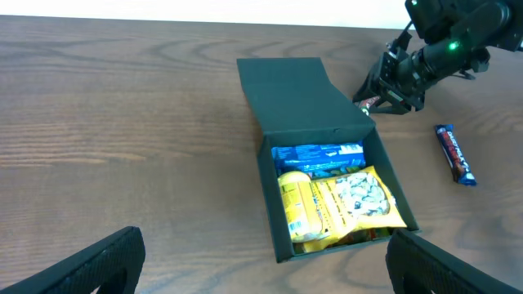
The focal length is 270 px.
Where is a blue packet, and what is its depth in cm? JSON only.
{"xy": [463, 178], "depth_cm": 50.4}
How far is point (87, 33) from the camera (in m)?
0.543
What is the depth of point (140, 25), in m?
0.578
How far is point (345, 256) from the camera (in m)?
0.417
